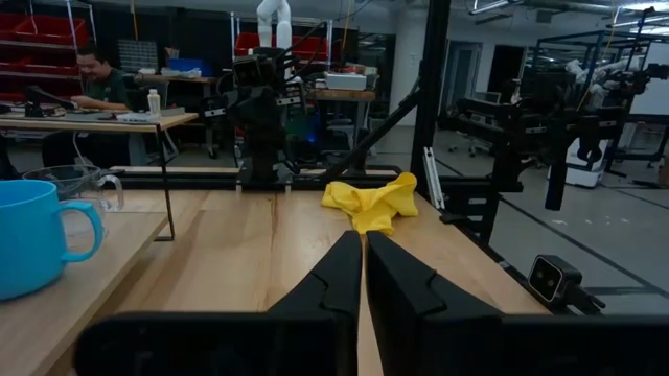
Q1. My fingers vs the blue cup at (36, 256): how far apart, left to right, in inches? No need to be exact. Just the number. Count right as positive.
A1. -11

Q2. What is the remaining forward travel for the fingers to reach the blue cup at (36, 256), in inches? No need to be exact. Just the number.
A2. 7

